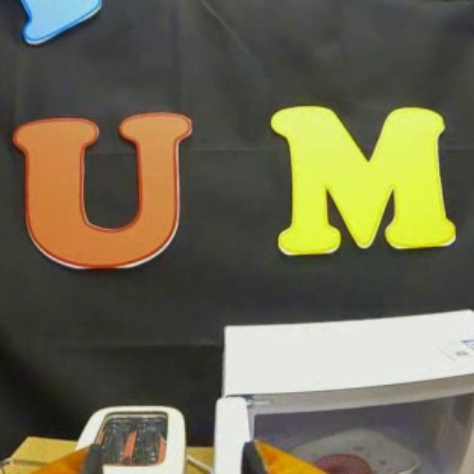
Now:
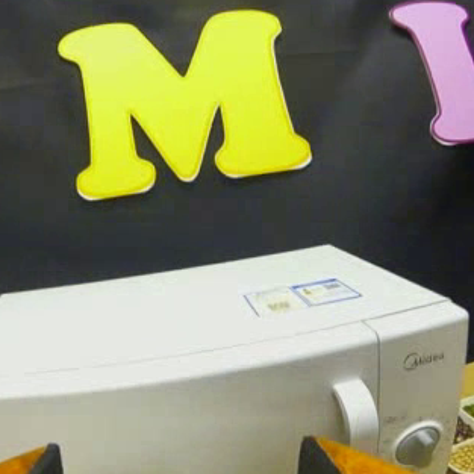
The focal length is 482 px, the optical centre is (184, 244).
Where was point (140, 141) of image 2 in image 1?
[331, 211]
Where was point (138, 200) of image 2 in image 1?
[324, 259]
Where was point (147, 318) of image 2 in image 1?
[379, 356]
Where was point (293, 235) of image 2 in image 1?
[437, 298]
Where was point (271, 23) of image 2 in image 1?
[437, 122]
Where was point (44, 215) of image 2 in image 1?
[246, 262]
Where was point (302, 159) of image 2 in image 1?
[448, 238]
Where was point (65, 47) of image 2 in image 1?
[277, 122]
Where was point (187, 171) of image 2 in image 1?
[364, 240]
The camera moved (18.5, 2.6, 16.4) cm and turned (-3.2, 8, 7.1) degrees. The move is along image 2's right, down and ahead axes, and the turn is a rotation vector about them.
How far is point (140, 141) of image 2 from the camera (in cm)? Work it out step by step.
In image 1: (331, 211)
Lens distortion: too large to triangulate
Estimated depth ≈ 63.4 cm
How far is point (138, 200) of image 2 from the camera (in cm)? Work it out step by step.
In image 1: (324, 259)
Lens distortion: too large to triangulate
Estimated depth ≈ 64.0 cm
